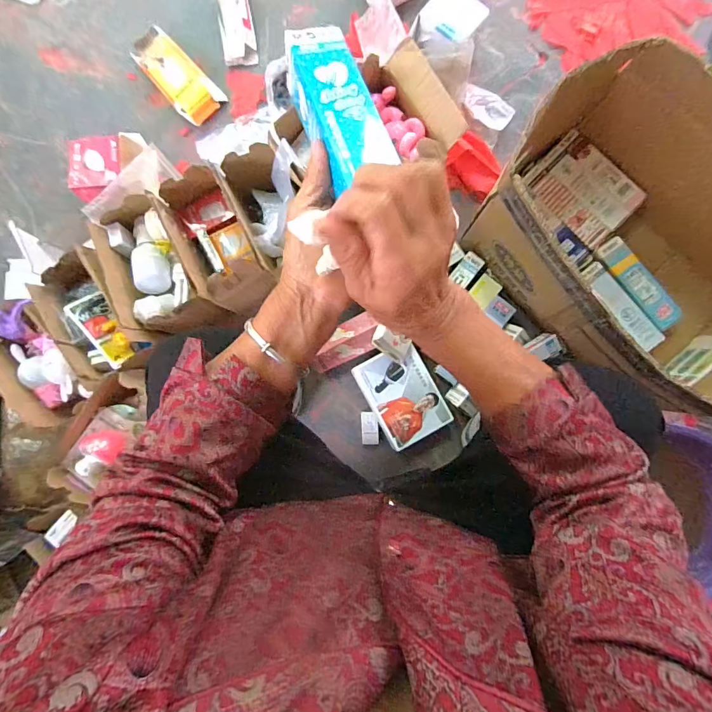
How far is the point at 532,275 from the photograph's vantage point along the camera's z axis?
2.045 feet

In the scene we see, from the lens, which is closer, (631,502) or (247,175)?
(631,502)

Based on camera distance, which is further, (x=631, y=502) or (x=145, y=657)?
(x=631, y=502)

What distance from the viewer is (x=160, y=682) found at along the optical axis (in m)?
0.160

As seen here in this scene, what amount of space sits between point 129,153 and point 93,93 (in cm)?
21.6

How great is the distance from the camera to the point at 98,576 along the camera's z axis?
0.220 m

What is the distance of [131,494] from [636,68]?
0.798 metres

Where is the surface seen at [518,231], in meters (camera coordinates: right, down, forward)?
(0.230, -0.177, 0.576)

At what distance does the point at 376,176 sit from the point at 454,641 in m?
0.256

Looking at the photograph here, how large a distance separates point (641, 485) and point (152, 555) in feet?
1.036

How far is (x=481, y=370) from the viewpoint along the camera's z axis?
0.288 m

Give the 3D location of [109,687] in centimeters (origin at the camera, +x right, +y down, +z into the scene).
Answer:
(-9.1, 12.2, 14.9)

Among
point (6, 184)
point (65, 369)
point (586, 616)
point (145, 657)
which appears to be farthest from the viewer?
point (6, 184)

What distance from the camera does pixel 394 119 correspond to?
2.291 ft

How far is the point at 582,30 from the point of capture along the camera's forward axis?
0.798 m

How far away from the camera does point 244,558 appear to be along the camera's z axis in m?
0.263

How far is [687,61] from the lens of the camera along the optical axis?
1.721ft

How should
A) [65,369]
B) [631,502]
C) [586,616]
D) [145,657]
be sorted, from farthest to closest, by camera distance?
[65,369] > [631,502] > [586,616] > [145,657]

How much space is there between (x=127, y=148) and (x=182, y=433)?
29.75 inches

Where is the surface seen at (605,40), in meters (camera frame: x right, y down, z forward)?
(0.488, -0.615, 0.793)

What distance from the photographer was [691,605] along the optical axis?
0.212m

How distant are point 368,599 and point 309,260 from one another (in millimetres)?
217

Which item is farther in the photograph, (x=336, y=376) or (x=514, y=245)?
(x=336, y=376)
